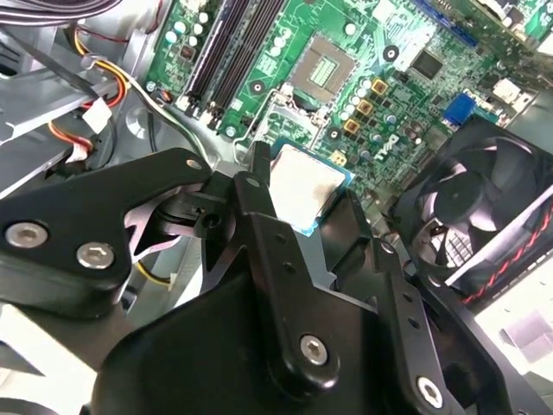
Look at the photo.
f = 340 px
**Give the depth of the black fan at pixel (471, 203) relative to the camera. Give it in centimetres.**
19.8 centimetres

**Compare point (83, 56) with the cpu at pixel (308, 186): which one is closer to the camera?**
the cpu at pixel (308, 186)

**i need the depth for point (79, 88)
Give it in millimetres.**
208 millimetres

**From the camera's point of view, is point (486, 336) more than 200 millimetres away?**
no

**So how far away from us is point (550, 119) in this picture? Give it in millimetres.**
215 millimetres

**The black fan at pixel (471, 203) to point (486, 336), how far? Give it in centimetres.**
11.9 centimetres

